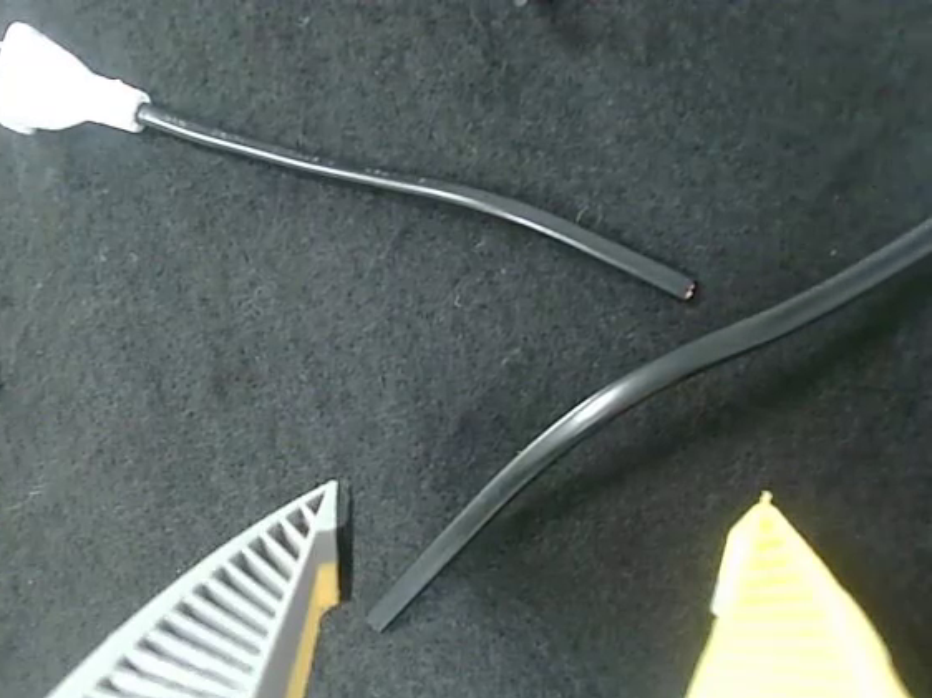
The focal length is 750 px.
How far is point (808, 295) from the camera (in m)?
0.13
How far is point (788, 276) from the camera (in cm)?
13.3
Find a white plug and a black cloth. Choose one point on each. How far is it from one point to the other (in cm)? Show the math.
White plug: pixel (42, 90), depth: about 18.0 cm
Black cloth: pixel (145, 335), depth: about 17.5 cm
Offset across the image: about 6.4 cm
Depth offset = 18.0 - 17.5 = 0.5 cm
Distance = sqrt(offset across the image^2 + depth offset^2) = sqrt(6.4^2 + 0.5^2) = 6.4 cm
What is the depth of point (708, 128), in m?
0.14
